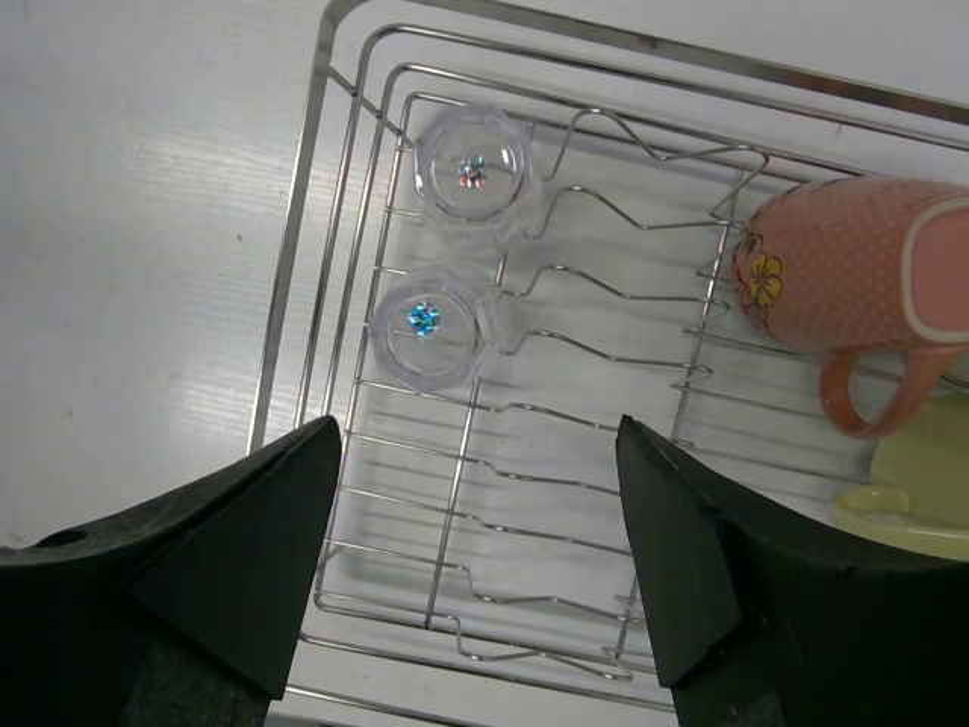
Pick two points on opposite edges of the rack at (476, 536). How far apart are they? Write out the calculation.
Real span ≈ 37.8 cm
Edges: (535, 684), (655, 39)
Span in the image = √((655 - 535)² + (684 - 39)²) = 656 px
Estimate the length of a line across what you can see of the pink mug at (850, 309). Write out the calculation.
Real span ≈ 11.7 cm
Edges: (850, 179), (850, 435)
Span in the image = 435 - 179 = 256 px
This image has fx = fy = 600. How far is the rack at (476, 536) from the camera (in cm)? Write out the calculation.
Depth = focal length × real span / span in the image = 600 × 37.8 / 656 = 34.6 cm
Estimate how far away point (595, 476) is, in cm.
34.5
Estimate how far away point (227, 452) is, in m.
0.34
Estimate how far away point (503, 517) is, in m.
0.35
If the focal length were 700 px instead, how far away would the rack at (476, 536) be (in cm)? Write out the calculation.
Depth = focal length × real span / span in the image = 700 × 37.8 / 656 = 40.3 cm
